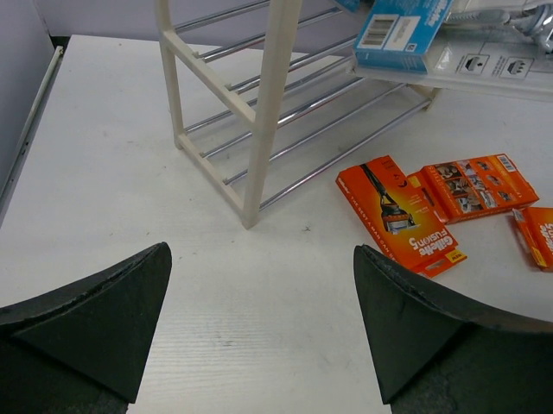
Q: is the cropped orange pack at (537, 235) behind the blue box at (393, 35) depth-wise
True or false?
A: true
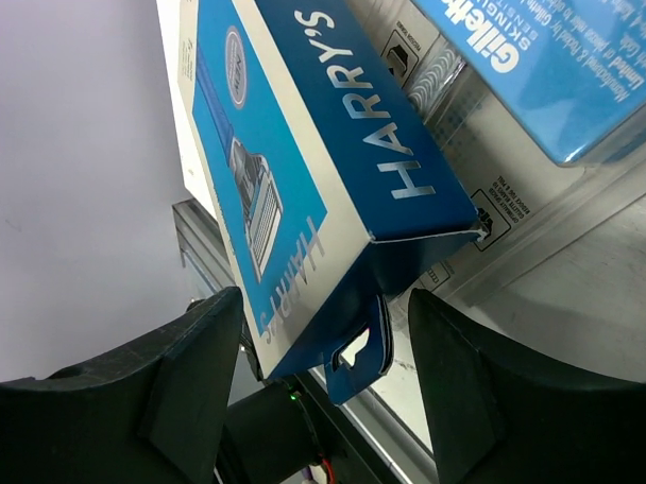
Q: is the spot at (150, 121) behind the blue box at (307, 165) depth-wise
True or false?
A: true
